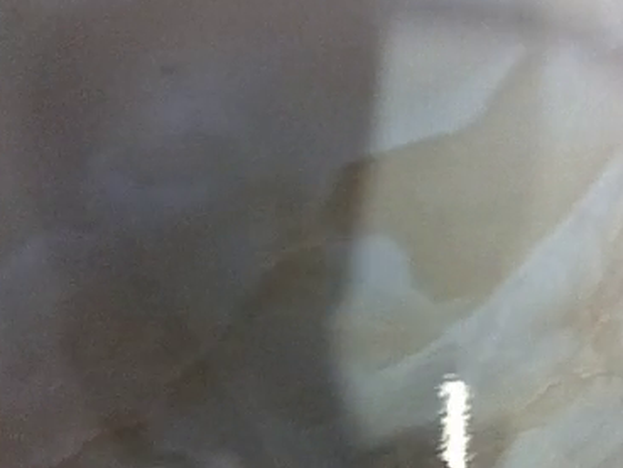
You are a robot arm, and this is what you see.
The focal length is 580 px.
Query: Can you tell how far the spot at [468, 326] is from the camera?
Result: Roughly 3.1in from the viewpoint.
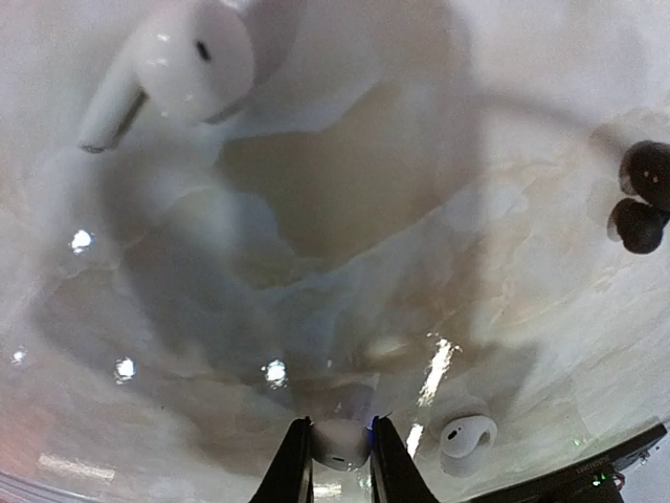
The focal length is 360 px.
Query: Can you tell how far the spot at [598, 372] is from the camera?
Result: Roughly 4.2in from the viewpoint.
